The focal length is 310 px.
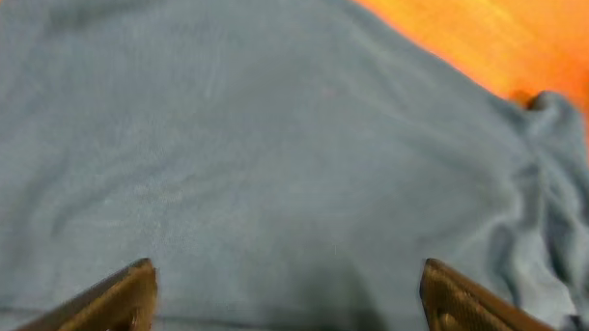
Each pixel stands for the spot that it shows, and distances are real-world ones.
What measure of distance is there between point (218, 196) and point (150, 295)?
11.1 cm

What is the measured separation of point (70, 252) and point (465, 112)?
36.8 cm

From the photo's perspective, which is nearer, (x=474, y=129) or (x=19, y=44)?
(x=19, y=44)

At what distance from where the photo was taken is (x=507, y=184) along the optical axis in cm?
35.1

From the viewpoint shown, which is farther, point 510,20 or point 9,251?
point 510,20

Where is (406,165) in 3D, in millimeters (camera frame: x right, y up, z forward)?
(100, 0, 282)

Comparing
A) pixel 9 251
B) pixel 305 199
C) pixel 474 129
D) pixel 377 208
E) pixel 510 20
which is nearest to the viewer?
pixel 9 251

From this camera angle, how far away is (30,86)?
16.4 centimetres

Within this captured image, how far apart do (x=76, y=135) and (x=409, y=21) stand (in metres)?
0.319

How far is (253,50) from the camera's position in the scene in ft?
0.763

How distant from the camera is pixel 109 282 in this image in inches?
2.97

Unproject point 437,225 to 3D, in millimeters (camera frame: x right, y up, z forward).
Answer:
(130, -54, 285)

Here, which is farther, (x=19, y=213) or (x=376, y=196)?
(x=376, y=196)

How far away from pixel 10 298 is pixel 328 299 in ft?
0.583

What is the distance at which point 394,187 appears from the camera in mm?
270

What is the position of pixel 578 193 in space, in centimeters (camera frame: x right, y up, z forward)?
(35.1, -3.5, 38.7)

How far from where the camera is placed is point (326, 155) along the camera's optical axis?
244 millimetres

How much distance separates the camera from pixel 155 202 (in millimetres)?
181

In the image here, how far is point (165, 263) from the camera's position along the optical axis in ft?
0.584

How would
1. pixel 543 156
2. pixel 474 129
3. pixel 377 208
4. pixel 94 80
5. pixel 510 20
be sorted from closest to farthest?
pixel 94 80 < pixel 377 208 < pixel 474 129 < pixel 543 156 < pixel 510 20

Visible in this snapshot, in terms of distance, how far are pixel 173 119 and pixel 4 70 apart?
0.086 metres

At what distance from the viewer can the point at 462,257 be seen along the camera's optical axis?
11.41 inches

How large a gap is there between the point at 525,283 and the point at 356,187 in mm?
200
